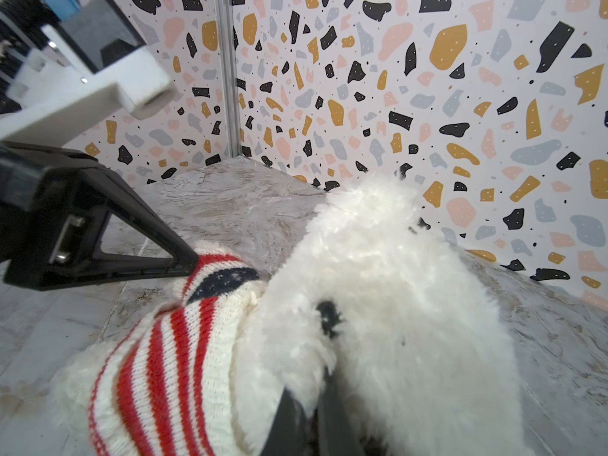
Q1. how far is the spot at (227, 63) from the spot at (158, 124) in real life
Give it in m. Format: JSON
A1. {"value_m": 0.258}

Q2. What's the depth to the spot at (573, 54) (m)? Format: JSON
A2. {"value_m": 0.362}

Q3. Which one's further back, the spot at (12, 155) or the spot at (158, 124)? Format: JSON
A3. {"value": "spot at (158, 124)"}

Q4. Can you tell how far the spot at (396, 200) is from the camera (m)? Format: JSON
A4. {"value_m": 0.122}

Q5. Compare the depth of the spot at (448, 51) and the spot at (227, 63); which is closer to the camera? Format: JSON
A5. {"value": "spot at (448, 51)"}

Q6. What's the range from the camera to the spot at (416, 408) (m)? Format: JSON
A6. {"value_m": 0.078}

